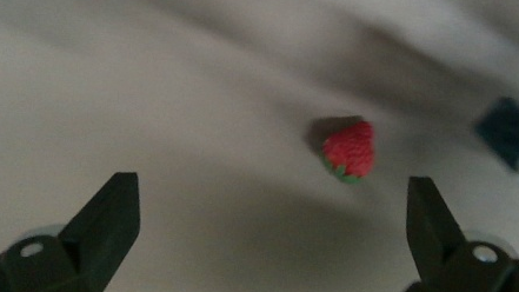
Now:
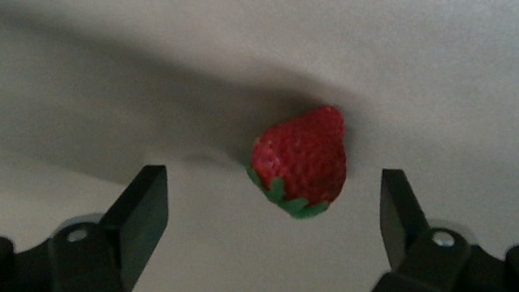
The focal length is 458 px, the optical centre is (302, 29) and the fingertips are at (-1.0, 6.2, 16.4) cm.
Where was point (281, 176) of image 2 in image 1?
[342, 163]
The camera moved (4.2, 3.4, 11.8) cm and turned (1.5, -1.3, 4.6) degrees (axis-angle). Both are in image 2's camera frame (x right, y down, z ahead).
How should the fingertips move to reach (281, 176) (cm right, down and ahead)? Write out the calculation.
Match in image 1: (342, 163)
Lens distortion: small
Without the rotation = (342, 163) rotated by (-1.5, 1.3, -4.6) degrees = (364, 172)
Disparity in x = 364 - 281 = 83 px
Pixels from centre = 364 - 302 = 62 px
Depth = (focal length × move right - pixels from centre × move ahead) / disparity = (458 × 4.2 - 62 × 11.8) / 83 = (1923.6 - 731.6) / 83 = 1192 / 83 = 14.4 cm
Right of the camera = (x - centre x) × depth / focal length = (281 - 302) × 14.4 / 458 = -0.7 cm
Down from the camera = (y - centre y) × depth / focal length = (176 - 29) × 14.4 / 458 = 4.6 cm
Offset = (right, down, depth) - fingertips = (-0.7, 4.6, 14.4) - (-1.0, 6.2, 16.4) = (0.3, -1.6, -2.0) cm
Would the fingertips close on that exact spot? maybe
